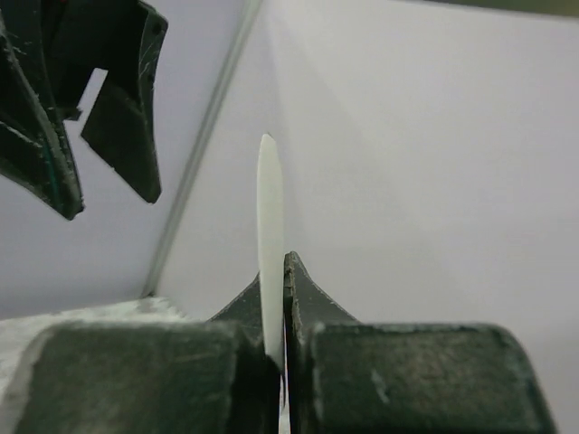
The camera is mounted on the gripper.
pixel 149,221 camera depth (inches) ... 39.5
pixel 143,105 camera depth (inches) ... 8.7
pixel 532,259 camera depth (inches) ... 22.6
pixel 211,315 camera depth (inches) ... 38.5
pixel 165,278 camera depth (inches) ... 42.9
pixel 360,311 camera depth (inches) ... 29.3
